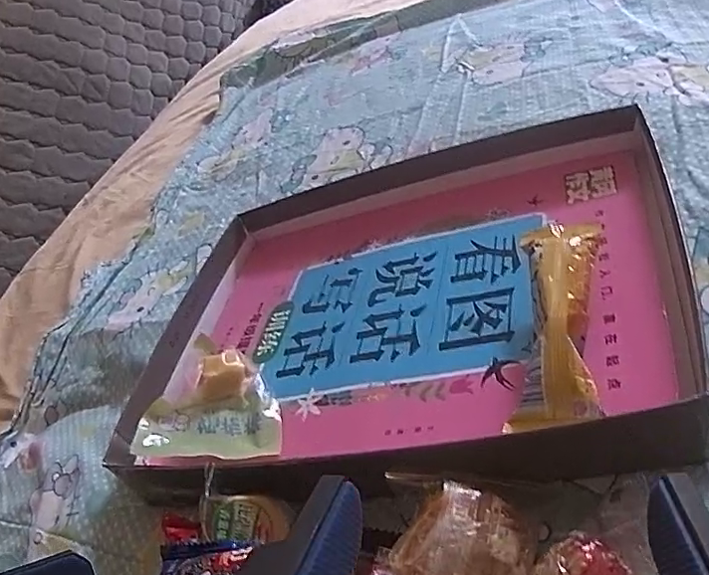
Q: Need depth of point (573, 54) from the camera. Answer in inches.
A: Approximately 19.1 inches.
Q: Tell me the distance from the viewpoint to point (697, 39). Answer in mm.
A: Roughly 426 millimetres.
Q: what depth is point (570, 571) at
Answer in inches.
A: The camera is 6.4 inches from point (570, 571).
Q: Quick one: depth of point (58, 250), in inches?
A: I'd estimate 26.7 inches.
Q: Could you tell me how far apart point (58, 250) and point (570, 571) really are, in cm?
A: It's about 68.3 centimetres.
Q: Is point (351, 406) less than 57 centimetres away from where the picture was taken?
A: Yes
